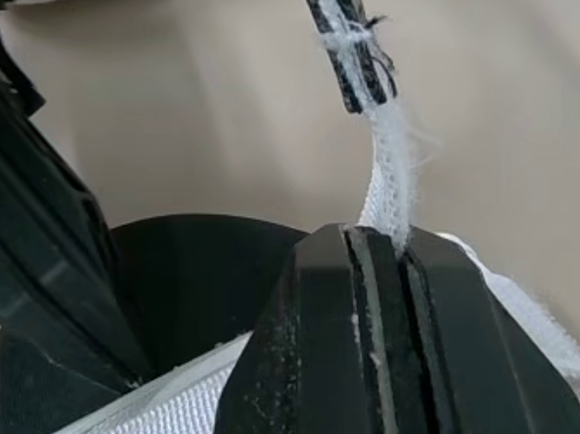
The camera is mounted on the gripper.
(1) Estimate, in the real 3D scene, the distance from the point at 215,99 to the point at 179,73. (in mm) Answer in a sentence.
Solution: The distance is about 18 mm.
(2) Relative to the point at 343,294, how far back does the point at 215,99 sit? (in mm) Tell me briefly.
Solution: 148 mm behind.
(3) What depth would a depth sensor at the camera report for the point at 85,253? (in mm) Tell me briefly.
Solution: Depth: 139 mm.
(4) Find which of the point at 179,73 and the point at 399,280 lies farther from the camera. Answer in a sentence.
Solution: The point at 179,73 lies farther out.
